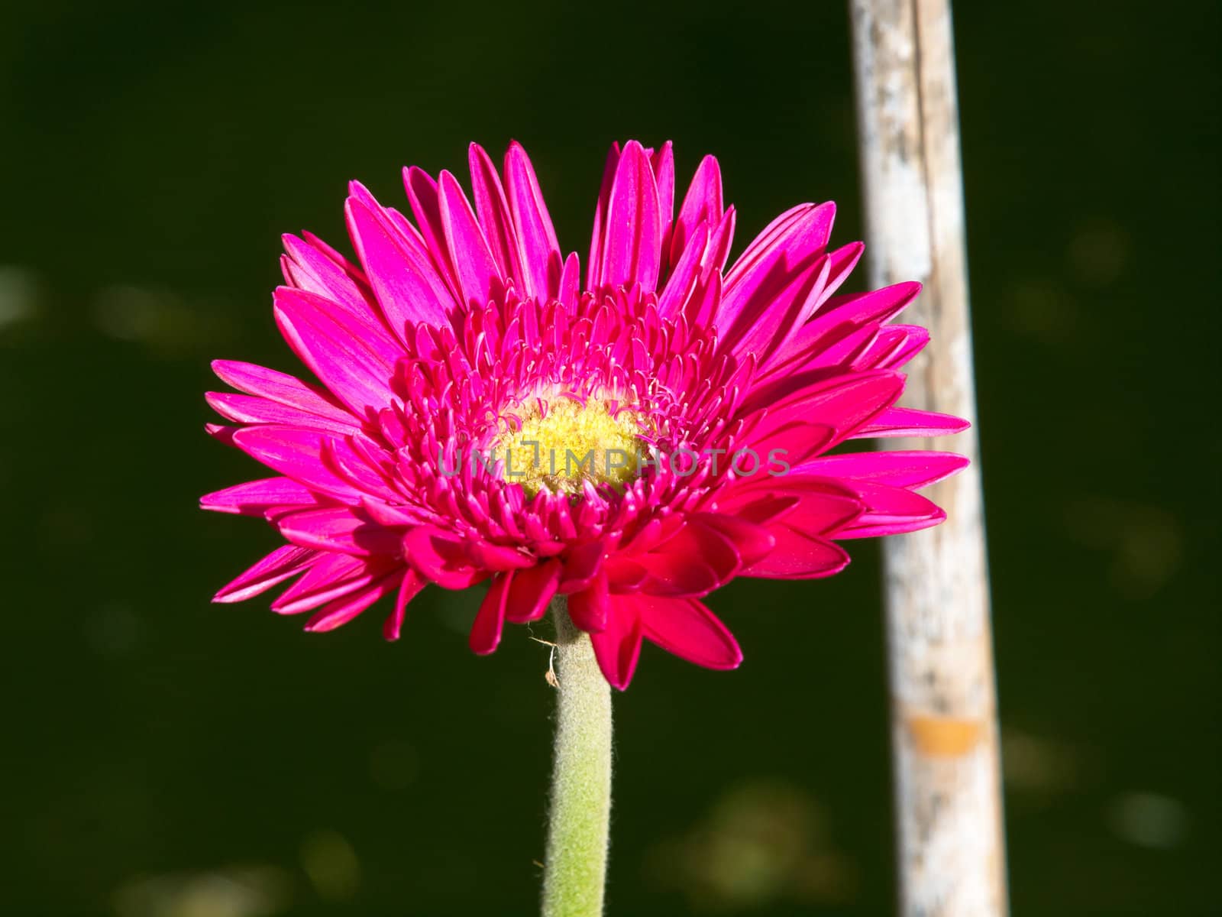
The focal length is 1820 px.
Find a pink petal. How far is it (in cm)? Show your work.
Pixel: (890, 468)
Opposite edges: (802, 468), (967, 464)
Size in the image = sqrt((967 - 802)^2 + (468 - 464)^2) = 165 px
True size ≈ 2.0 cm
Distance = focal length * true size / size in the image = 1820 * 2.0 / 165 = 22.1 cm
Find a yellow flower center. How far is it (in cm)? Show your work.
Pixel: (571, 448)
Opposite edges: (496, 455), (641, 439)
Size in the image = sqrt((641 - 496)^2 + (455 - 439)^2) = 146 px
True size ≈ 2.1 cm
Distance = focal length * true size / size in the image = 1820 * 2.1 / 146 = 26.2 cm
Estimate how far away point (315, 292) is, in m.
0.233
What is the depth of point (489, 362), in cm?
24.5
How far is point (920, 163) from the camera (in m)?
0.244
